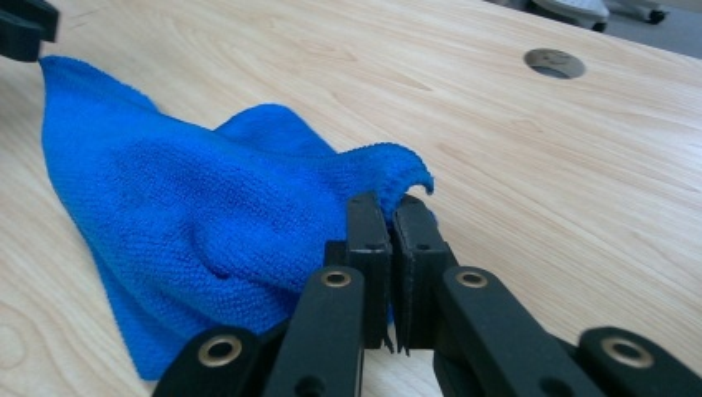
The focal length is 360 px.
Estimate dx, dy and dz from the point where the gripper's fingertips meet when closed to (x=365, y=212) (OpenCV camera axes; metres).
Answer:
(-0.005, -0.003, -0.019)

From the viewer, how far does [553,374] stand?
1.84 inches

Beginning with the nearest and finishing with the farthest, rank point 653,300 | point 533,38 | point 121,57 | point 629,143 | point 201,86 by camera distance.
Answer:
point 653,300, point 629,143, point 201,86, point 121,57, point 533,38

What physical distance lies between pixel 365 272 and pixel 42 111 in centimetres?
29.8

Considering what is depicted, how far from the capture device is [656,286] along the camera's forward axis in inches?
6.75

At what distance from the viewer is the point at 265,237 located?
0.152 m

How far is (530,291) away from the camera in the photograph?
170 millimetres

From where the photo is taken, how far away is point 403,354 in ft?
0.496

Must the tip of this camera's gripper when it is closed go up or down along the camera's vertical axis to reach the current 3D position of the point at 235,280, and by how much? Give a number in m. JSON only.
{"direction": "down", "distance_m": 0.023}

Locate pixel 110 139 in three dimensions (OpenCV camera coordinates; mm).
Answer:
(-131, -32, 194)

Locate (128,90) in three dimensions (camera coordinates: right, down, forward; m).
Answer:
(-0.152, -0.074, 0.245)

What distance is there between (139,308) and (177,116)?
0.147 m

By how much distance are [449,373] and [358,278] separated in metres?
0.024

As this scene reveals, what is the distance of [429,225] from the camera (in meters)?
0.087

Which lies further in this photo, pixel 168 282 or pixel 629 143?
pixel 629 143

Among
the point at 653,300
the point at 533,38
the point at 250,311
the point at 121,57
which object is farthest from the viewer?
the point at 533,38

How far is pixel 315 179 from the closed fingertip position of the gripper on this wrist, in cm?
6.0

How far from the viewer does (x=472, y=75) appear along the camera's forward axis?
29.2cm

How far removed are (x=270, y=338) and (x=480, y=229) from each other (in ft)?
0.510

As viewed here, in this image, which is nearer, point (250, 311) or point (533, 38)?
point (250, 311)

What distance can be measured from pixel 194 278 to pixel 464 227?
0.134 m

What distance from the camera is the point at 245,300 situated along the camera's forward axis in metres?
0.127

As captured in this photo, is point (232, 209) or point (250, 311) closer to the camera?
point (250, 311)

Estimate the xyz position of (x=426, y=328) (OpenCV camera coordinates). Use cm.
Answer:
(1.6, 2.8, 7.7)

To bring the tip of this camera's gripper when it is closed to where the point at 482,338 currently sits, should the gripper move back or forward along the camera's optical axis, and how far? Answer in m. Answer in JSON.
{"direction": "back", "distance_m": 0.059}

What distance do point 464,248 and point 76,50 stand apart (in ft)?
1.179

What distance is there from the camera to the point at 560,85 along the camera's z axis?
283 millimetres
